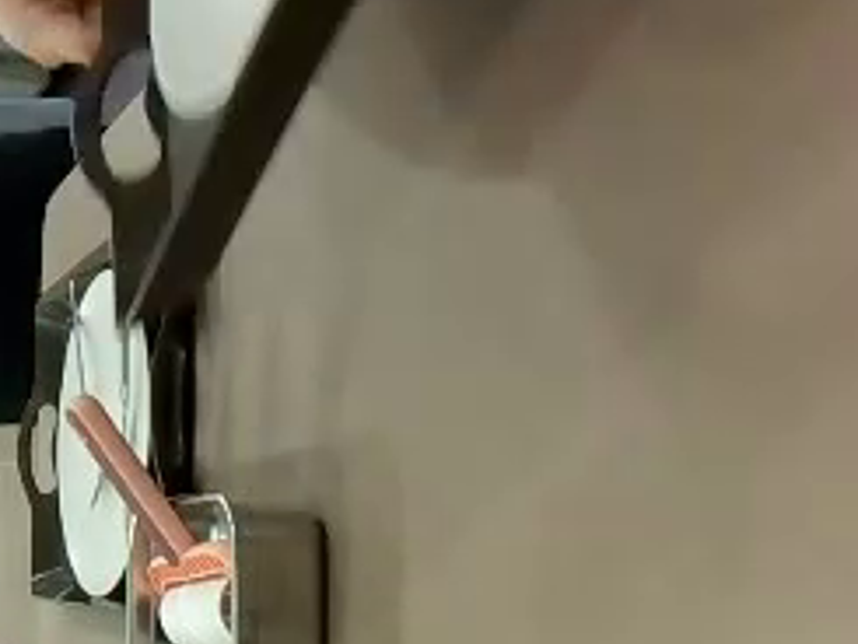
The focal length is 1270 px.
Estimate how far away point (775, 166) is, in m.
0.375
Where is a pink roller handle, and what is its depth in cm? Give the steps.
Pixel: (85, 411)
Edges: (75, 399), (183, 554)
Span in pixels = sqrt((183 - 75)^2 + (554 - 399)^2) = 189 px
Real span ≈ 10.8 cm
Distance = focal length * real span / span in pixels = 1270 * 10.8 / 189 = 72.6 cm
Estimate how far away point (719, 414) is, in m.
0.400
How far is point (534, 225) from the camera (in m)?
0.499
